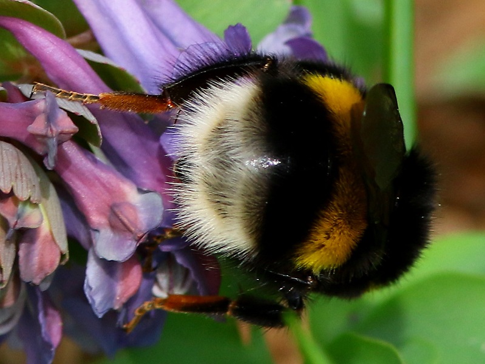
Q1. What would the bumblebee at pixel <289, 180> measure tip to tip, in centimeters?
A1. Best guess, 2.2 centimetres.

